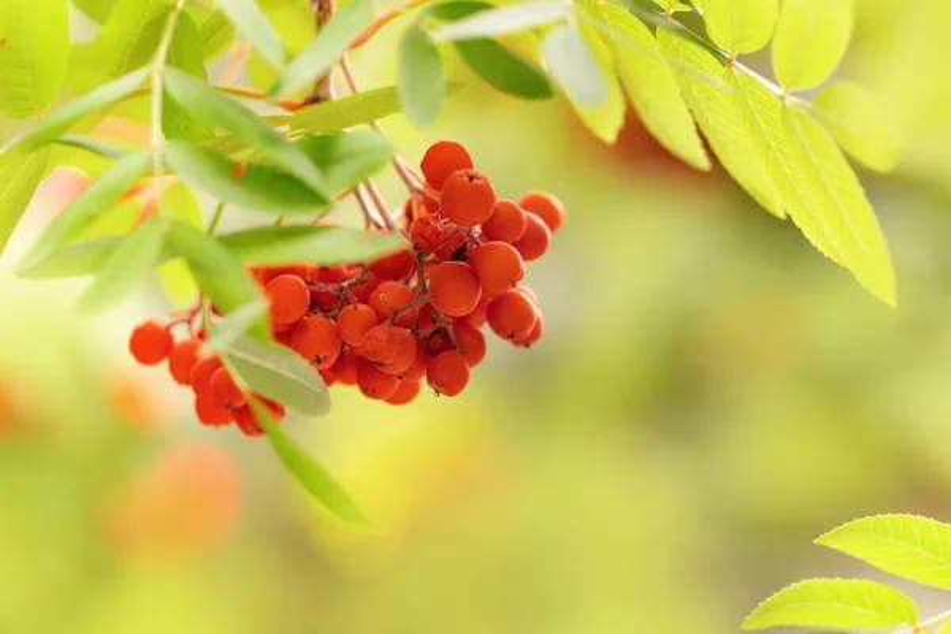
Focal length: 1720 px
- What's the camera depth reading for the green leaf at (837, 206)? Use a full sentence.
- The distance from the camera to the green leaf at (837, 206) is 32.9 centimeters.
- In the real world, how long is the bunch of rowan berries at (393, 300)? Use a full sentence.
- A ruler laid along the bunch of rowan berries at (393, 300) would read about 8.1 centimeters.
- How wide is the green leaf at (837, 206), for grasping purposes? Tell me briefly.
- The green leaf at (837, 206) has a width of 1.4 centimeters.
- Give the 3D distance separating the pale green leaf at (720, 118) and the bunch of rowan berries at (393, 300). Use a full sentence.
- The distance of the pale green leaf at (720, 118) from the bunch of rowan berries at (393, 300) is about 7.4 centimeters.
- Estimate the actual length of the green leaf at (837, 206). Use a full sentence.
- The true length of the green leaf at (837, 206), not its pixel size, is 4.3 centimeters.
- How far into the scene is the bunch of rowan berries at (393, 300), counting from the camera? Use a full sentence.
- The estimated depth of the bunch of rowan berries at (393, 300) from the camera is 33.7 centimeters.
